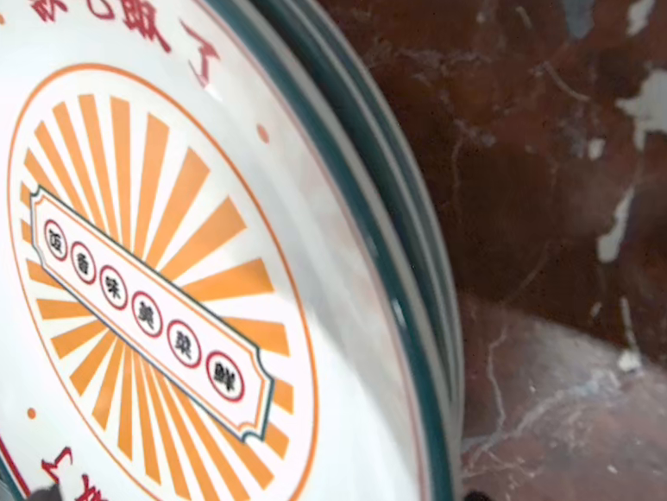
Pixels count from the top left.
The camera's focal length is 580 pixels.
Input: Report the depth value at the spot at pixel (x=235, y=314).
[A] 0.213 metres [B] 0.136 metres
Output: [B]
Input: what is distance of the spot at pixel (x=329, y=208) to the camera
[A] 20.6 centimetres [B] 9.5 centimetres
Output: [B]
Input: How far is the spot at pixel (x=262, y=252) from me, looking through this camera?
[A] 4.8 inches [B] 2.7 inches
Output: [A]
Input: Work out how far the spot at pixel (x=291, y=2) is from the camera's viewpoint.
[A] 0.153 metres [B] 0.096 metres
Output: [B]
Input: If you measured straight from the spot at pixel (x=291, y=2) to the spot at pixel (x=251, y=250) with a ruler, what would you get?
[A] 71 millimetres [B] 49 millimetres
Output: [B]
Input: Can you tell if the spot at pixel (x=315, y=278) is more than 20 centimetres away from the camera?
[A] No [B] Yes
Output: [A]
